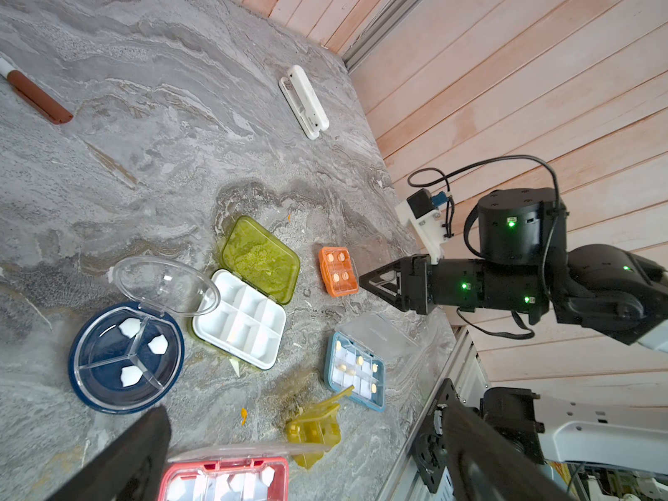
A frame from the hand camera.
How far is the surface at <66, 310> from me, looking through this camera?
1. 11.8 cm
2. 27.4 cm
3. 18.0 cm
3
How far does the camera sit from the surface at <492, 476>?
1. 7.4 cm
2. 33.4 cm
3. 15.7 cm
1
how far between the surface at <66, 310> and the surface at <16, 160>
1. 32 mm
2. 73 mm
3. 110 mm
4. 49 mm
3
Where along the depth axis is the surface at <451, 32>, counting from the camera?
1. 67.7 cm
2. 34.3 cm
1
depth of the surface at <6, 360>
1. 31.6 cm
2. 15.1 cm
2
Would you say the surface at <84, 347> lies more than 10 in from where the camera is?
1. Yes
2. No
2
